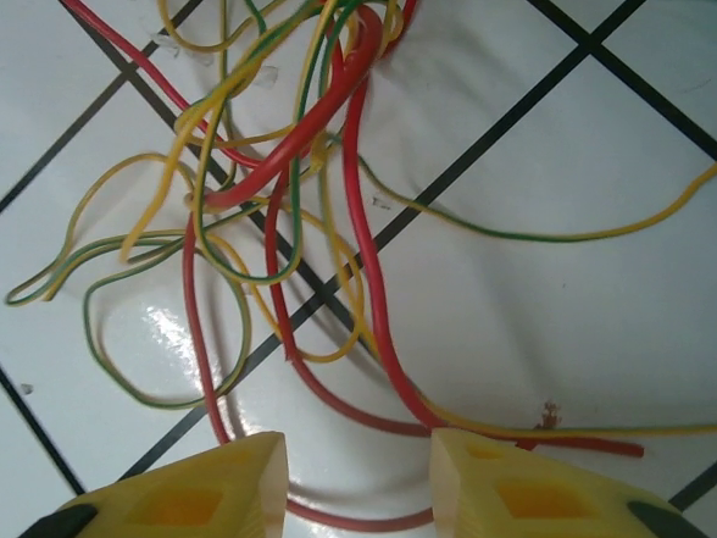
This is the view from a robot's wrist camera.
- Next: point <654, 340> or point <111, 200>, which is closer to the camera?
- Point <654, 340>
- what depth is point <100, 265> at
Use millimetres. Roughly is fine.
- Approximately 153 mm
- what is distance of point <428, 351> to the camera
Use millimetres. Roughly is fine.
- Approximately 132 mm
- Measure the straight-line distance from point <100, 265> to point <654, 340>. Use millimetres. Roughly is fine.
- Approximately 162 mm
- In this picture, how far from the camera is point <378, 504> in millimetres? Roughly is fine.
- Approximately 131 mm
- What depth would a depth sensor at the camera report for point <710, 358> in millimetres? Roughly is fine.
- Approximately 120 mm
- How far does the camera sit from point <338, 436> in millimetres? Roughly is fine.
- Approximately 134 mm
